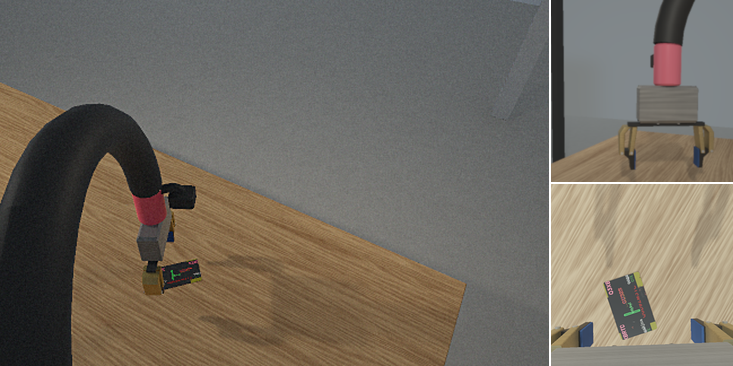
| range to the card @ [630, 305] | 21.6 centimetres |
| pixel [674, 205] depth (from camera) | 22.0 centimetres |
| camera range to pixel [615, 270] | 21.8 centimetres |
